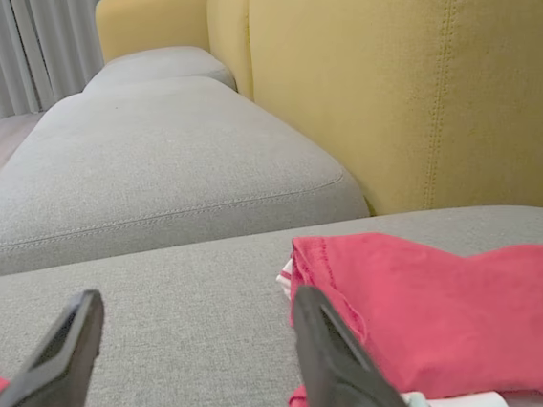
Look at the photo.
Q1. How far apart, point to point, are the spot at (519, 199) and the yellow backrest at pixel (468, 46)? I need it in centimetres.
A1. 18.3 centimetres.

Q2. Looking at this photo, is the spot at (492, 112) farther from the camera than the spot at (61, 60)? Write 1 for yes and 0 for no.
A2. 0

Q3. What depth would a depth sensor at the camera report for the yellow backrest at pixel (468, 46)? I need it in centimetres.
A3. 51.7 centimetres.

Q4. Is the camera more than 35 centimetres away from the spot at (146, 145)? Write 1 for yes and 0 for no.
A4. 1

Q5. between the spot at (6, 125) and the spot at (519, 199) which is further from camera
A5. The spot at (6, 125).

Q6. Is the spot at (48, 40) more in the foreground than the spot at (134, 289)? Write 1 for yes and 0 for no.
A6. 0

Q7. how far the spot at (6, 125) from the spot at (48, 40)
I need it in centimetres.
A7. 67.6 centimetres.

